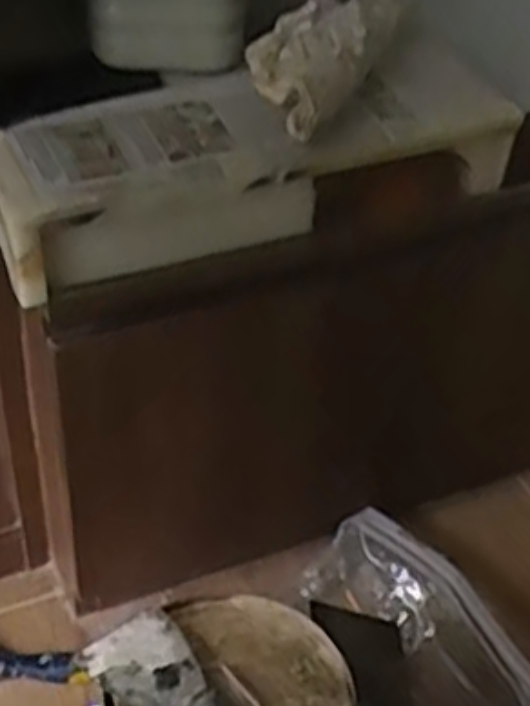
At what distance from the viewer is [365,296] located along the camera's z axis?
33.53 inches

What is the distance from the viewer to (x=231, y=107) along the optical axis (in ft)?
2.48

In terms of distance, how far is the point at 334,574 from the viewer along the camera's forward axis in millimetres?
1012

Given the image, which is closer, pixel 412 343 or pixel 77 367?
pixel 77 367

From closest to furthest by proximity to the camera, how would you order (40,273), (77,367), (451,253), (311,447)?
(40,273)
(77,367)
(451,253)
(311,447)

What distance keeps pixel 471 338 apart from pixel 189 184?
0.36 m

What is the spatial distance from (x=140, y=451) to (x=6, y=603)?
235 mm

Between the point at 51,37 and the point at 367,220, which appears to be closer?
the point at 367,220

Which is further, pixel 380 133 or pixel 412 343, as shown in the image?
pixel 412 343

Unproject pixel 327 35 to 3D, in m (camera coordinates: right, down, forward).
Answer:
(0.043, -0.217, 0.750)

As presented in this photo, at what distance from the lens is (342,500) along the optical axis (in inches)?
40.93

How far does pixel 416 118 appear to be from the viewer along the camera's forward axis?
29.73 inches

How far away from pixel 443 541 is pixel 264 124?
55.2 centimetres

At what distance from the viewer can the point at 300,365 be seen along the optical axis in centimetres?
88.5

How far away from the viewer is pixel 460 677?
0.94m

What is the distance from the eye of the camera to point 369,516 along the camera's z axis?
101.9cm

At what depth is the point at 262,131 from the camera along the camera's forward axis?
27.59 inches

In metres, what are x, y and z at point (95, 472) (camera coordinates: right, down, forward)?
(-0.139, 0.098, 0.861)

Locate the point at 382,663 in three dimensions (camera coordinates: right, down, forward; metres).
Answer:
(0.104, 0.275, 0.924)

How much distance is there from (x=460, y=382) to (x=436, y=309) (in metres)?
0.11

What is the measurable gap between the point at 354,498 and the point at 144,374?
336 millimetres

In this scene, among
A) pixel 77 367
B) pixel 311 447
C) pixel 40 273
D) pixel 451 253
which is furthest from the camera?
pixel 311 447

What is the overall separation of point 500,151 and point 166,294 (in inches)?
10.56
